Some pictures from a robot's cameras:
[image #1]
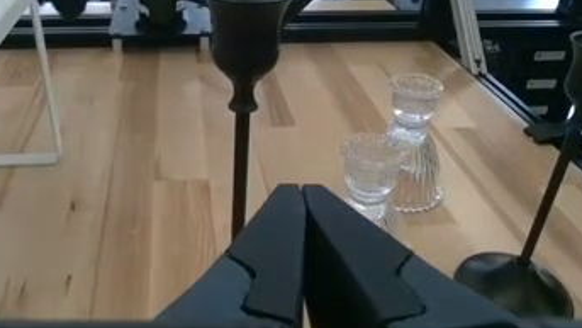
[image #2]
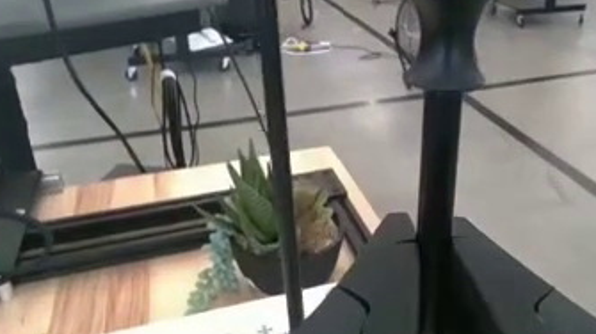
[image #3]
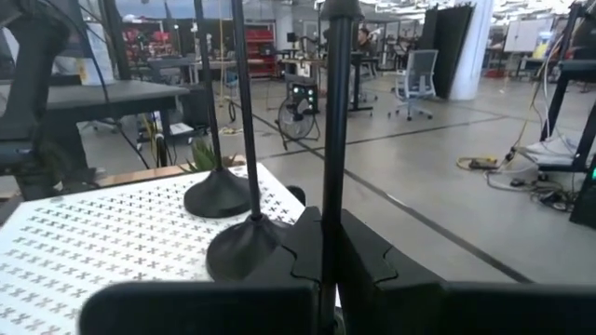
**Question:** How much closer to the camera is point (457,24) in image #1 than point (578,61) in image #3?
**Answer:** 158.5cm.

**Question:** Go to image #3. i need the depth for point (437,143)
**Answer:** 349.0cm.

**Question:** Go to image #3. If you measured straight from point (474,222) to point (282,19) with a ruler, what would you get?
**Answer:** 459.1cm.

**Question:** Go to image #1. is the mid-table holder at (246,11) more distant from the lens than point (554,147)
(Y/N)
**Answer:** N.

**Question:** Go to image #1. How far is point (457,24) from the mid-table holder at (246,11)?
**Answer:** 59.0cm.

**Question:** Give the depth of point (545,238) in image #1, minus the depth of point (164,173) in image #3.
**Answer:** -28.4cm.

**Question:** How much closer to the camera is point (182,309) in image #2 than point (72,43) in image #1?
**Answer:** 16.1cm.

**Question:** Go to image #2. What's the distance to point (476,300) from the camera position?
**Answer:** 7.2cm.

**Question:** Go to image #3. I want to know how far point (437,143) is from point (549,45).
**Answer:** 133.9cm.

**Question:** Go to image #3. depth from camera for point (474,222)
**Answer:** 200.8cm.

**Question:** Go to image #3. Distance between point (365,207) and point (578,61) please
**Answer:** 196.6cm.

